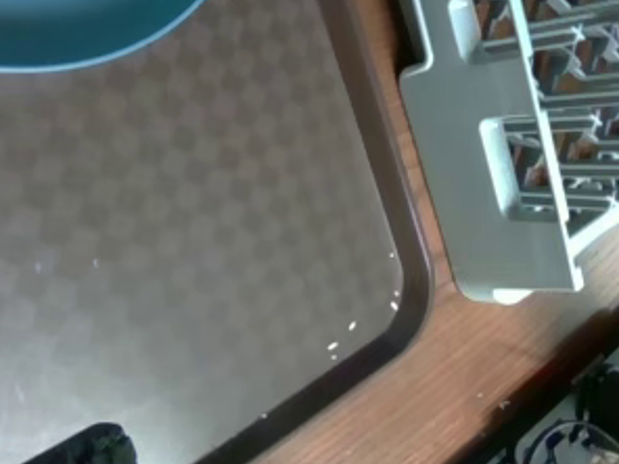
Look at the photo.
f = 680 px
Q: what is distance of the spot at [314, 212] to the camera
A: Roughly 39.3 centimetres from the viewpoint.
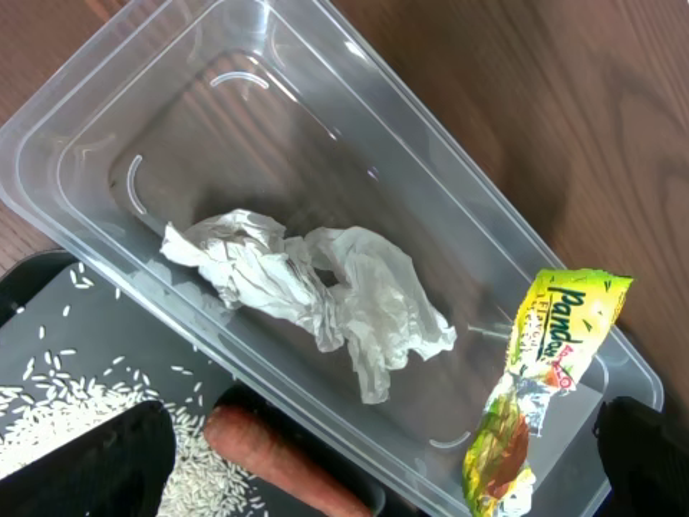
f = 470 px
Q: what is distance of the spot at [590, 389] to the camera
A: Roughly 28.1 centimetres from the viewpoint.
